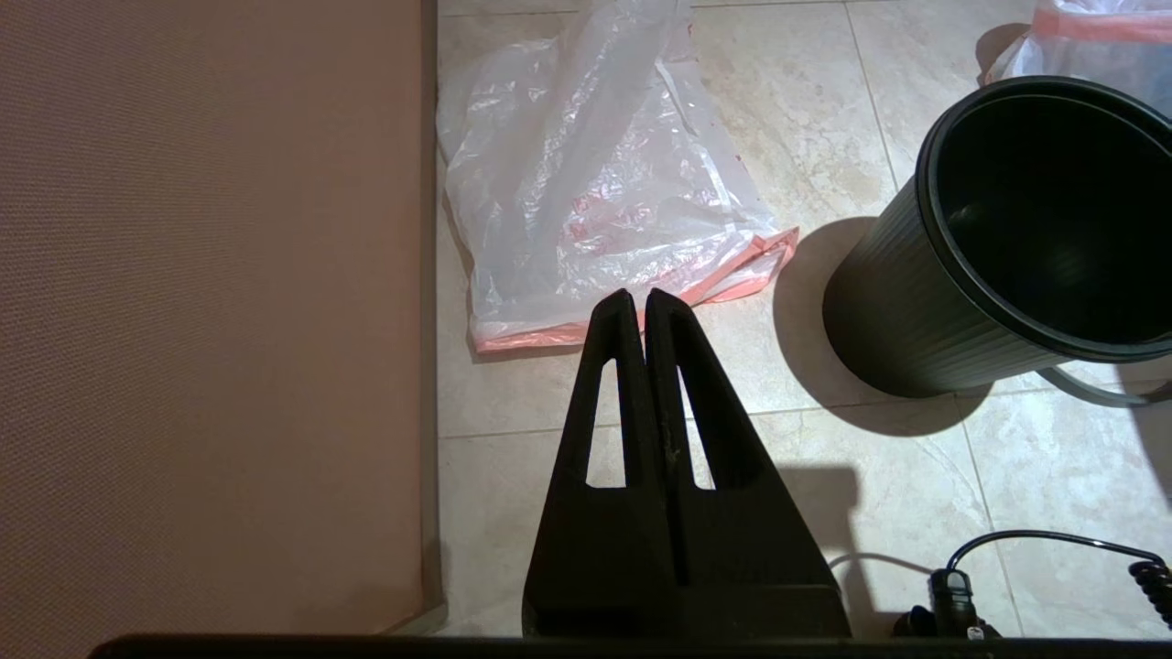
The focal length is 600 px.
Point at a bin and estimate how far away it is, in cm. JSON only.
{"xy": [1035, 229], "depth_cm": 62.4}
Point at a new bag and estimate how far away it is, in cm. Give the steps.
Pixel: (594, 182)
Edges: (450, 215), (727, 130)
Apparent size = sqrt((727 - 450)^2 + (215 - 130)^2) = 290 px
Physical size ≈ 37.9 cm
Distance = focal length * physical size / apparent size = 600 * 37.9 / 290 = 78.4 cm
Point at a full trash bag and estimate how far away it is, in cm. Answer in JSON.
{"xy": [1099, 37], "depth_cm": 71.5}
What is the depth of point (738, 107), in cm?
81.7
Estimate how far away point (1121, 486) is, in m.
0.671
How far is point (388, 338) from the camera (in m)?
0.545
